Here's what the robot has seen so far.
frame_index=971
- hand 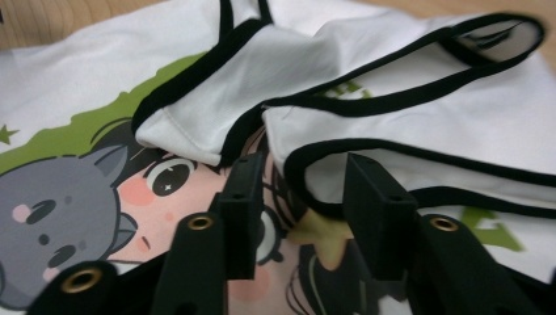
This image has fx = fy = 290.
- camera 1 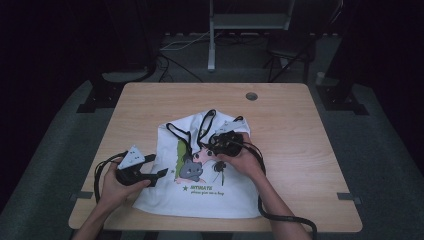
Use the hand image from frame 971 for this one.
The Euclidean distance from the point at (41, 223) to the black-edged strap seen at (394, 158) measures 5.7 inches.
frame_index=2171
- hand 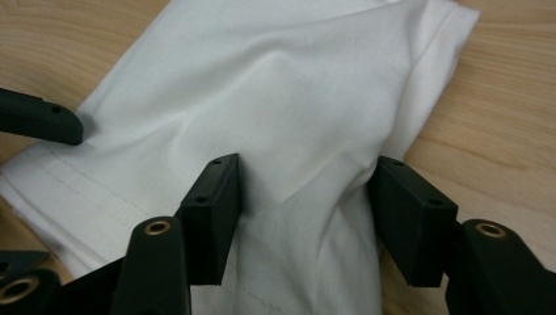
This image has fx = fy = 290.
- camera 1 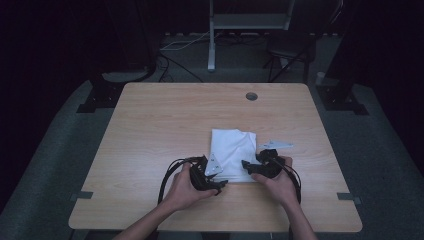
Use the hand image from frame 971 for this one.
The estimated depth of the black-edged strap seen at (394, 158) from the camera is 4.1 inches.
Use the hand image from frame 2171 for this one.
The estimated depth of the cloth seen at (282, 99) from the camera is 3.9 inches.
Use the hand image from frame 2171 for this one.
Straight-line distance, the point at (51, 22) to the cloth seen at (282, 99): 9.4 inches.
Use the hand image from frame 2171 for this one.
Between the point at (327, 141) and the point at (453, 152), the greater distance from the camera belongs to the point at (453, 152).
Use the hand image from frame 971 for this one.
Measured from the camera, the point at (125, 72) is 6.5 inches away.
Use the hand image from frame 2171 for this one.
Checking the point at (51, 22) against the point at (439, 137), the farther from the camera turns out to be the point at (51, 22).
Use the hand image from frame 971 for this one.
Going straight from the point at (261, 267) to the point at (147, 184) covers 2.5 inches.
